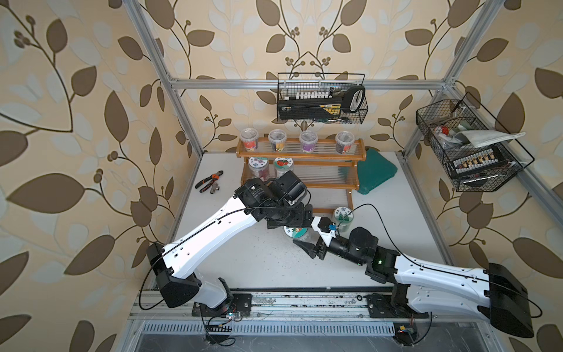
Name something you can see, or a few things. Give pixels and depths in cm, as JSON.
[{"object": "green plastic tool case", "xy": [373, 170], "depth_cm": 76.4}]
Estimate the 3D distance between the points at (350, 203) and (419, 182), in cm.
46.0
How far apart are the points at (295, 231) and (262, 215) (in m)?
0.243
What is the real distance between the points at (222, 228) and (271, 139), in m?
0.445
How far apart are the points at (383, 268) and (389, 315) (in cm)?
30.9
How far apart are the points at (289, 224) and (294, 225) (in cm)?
1.5
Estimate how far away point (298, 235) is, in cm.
65.4
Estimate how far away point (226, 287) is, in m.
0.665
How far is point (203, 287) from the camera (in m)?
0.506
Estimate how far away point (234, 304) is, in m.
0.751
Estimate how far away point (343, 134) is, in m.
0.809
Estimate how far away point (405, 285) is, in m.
0.659
